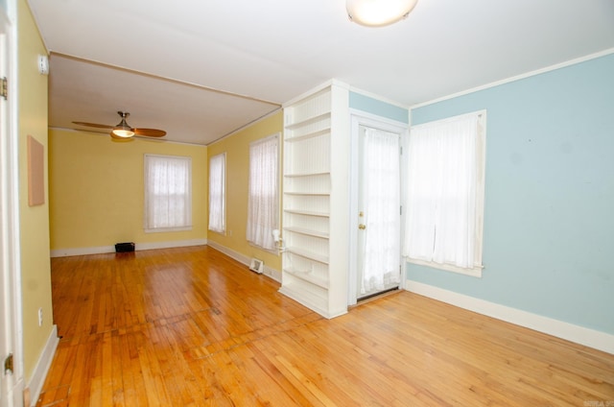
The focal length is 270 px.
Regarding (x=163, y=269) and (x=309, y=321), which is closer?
(x=309, y=321)

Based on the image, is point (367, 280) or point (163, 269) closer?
point (367, 280)

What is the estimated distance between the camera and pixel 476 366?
86.0 inches

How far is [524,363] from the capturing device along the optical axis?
7.29 ft

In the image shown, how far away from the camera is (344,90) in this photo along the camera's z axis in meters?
3.16

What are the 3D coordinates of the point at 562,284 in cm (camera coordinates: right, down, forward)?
(248, 79, 260)

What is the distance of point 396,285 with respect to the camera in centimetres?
393

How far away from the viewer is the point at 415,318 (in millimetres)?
3035

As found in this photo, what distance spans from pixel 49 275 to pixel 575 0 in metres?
4.60

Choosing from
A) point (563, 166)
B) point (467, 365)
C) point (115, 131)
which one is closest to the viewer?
point (467, 365)

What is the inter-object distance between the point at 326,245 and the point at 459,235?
164 cm

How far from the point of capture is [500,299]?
9.86ft

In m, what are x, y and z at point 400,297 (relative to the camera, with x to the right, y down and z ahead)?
(1.28, 1.28, 3.67)

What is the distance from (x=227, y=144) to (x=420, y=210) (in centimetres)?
440

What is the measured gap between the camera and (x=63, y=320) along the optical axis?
2857 mm

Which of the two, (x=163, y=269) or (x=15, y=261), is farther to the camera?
(x=163, y=269)

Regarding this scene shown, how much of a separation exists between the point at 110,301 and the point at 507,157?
5.01 meters

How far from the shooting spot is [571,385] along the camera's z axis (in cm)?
197

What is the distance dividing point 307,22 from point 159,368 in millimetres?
2931

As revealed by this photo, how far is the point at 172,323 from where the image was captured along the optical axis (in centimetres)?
287

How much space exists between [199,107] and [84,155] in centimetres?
359

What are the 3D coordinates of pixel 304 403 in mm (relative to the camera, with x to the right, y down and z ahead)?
(-16, 1318, 1767)

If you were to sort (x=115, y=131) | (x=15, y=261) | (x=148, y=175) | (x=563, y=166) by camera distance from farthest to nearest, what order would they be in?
(x=148, y=175) → (x=115, y=131) → (x=563, y=166) → (x=15, y=261)
